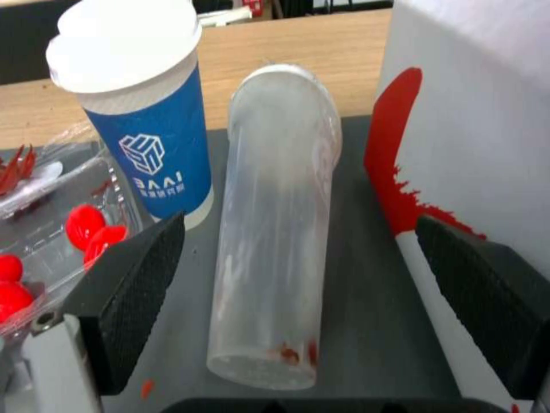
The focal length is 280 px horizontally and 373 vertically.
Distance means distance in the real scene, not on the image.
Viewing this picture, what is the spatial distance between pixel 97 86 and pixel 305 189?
0.118 metres

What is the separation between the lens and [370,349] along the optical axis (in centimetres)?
17.1

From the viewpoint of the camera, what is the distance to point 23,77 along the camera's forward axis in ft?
1.359

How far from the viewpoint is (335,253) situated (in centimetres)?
21.0

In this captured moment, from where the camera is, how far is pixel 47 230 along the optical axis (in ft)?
0.792

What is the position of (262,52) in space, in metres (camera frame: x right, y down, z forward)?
(-0.020, -0.172, 0.408)

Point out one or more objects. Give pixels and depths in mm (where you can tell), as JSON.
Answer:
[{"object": "blue white-lidded cup", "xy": [148, 132], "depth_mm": 170}, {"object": "clear plastic cup", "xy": [275, 246]}]

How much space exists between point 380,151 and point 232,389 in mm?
155

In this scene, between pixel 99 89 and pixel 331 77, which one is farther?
pixel 331 77

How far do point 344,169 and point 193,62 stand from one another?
0.149 m

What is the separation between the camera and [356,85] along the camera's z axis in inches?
13.27

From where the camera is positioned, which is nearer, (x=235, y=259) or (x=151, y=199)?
(x=235, y=259)

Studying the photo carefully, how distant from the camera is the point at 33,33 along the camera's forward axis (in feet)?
1.255

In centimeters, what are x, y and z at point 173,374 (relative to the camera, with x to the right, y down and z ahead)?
(-6.4, 7.8, 17.3)

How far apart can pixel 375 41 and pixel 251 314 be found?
0.379 m

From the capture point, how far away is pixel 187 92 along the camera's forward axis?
175 millimetres

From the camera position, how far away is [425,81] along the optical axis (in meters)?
0.142

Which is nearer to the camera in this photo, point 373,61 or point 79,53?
point 79,53
